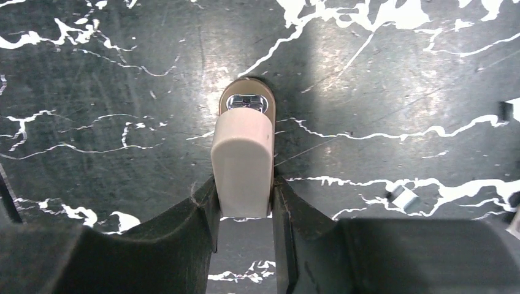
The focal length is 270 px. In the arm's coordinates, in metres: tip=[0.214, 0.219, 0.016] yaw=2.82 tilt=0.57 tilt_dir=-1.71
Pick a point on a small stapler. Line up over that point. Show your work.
Small stapler: at (242, 154)
Going straight down, the gripper lands at: (246, 181)
Offset right in the picture ≈ 0.005 m
Offset up in the picture ≈ 0.031 m
Picture right, in the arm's axes = (cos(yaw), sin(yaw)) = (cos(2.82), sin(2.82)) = (-0.949, 0.316)
Picture up, in the arm's axes = (-sin(yaw), cos(yaw)) = (-0.316, -0.949)
Move = offset right · picture right + offset up · picture up = 0.005 · (-0.949, 0.316) + 0.031 · (-0.316, -0.949) = (-0.015, -0.028) m
Goal = tip + move = (0.214, 0.219) + (-0.015, -0.028) = (0.199, 0.191) m
Distance to move = √((-0.015)² + (-0.028)²) = 0.032 m
Already lined up (within 0.02 m)? 0.032 ≥ 0.02, so no
